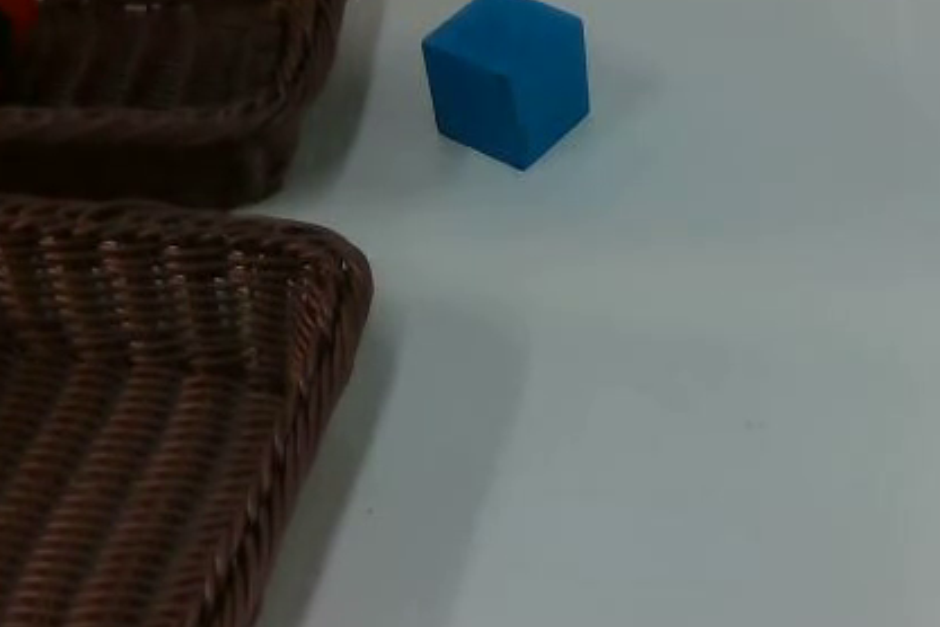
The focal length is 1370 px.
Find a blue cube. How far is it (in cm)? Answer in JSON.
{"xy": [508, 59], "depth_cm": 55.6}
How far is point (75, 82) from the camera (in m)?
0.614
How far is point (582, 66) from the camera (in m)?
0.588
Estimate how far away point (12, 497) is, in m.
0.471
